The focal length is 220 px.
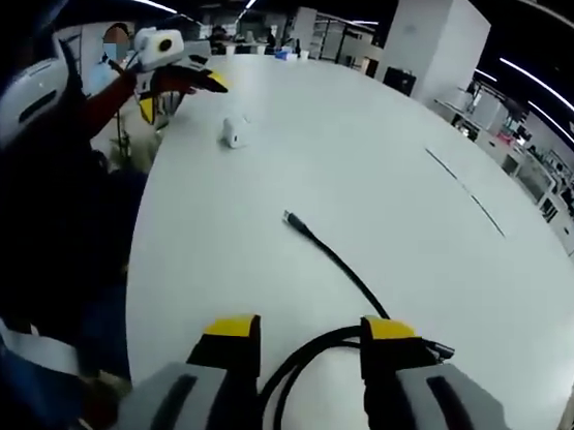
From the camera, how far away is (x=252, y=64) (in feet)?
3.210

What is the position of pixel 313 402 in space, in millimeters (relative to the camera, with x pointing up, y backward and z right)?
(-129, -108, 15)

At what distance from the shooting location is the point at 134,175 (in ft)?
1.405

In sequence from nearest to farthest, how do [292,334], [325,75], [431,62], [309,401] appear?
[309,401], [292,334], [325,75], [431,62]

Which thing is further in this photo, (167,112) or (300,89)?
(167,112)

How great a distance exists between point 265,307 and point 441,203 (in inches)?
12.46

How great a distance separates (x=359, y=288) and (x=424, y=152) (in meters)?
0.429

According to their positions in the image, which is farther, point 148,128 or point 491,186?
point 148,128

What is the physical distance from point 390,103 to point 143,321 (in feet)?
3.200

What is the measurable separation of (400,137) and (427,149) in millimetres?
79

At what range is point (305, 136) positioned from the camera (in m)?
0.369

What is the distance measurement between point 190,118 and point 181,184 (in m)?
0.223

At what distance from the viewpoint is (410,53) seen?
79.79 inches

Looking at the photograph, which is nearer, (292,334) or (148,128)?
(292,334)

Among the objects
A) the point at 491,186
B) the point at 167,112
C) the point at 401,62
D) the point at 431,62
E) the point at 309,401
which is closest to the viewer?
the point at 309,401

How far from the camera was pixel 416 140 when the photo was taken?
0.487 meters

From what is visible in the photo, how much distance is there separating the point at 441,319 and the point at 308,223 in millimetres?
172

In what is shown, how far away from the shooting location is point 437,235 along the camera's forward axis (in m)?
0.240

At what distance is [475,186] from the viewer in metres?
0.376

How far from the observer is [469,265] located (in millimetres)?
209

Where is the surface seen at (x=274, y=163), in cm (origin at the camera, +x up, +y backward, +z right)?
(7.0, -29.5, -1.8)

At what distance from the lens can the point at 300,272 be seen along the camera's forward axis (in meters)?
0.184

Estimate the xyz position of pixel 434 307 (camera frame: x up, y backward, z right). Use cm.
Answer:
(-9.2, -16.6, 14.5)
